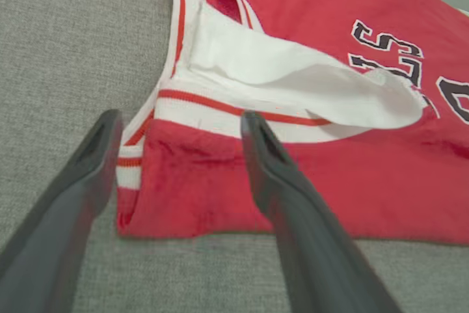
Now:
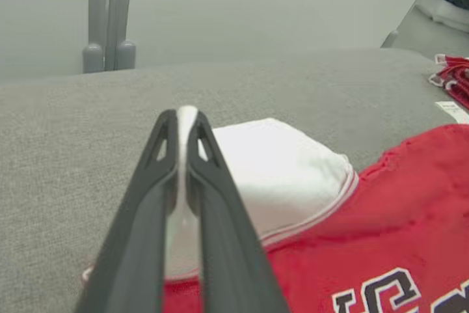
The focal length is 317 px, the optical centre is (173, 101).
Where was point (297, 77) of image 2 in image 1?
out of view
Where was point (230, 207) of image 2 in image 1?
on the gripper
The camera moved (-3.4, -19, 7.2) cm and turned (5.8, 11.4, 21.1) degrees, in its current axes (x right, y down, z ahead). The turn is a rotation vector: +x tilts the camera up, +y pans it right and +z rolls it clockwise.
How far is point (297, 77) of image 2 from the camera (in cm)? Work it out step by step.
Same point in image 1: out of view, so can't triangulate
Depth by eye ≈ 41.1 cm
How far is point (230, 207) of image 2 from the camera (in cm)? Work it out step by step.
Same point in image 1: it moves with the camera, so can't triangulate
Depth by eye ≈ 7.1 cm
